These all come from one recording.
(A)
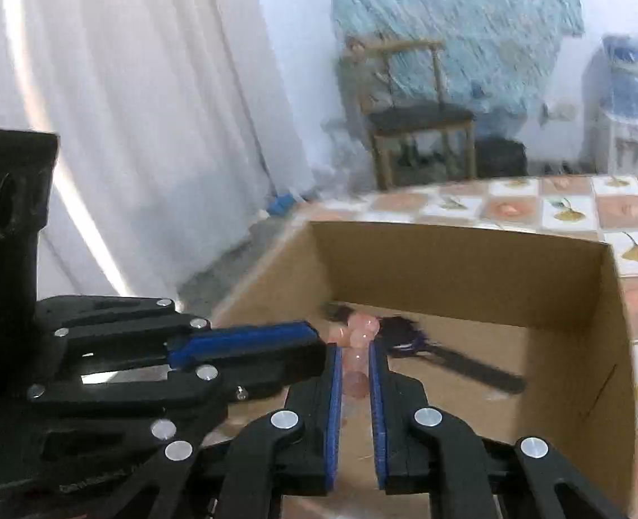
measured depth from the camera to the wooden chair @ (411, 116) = 126.6 cm
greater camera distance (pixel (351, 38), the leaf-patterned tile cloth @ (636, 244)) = Pixel (351, 38)
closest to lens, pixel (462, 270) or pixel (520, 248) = Pixel (520, 248)
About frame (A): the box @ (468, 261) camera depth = 29.4 cm
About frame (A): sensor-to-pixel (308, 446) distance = 7.2 cm
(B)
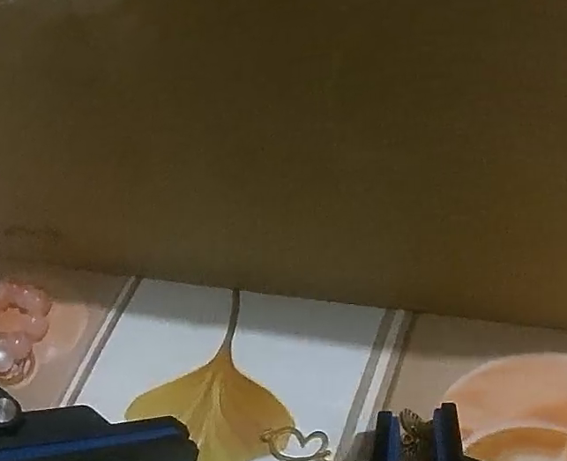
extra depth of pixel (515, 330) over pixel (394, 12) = 5.3 cm
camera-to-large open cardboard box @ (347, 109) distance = 9.7 cm
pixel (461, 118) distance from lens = 8.9 cm
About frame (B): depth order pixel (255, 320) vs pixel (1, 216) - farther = Pixel (1, 216)
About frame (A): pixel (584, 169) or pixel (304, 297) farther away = Pixel (584, 169)
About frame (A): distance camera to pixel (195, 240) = 148.0 cm
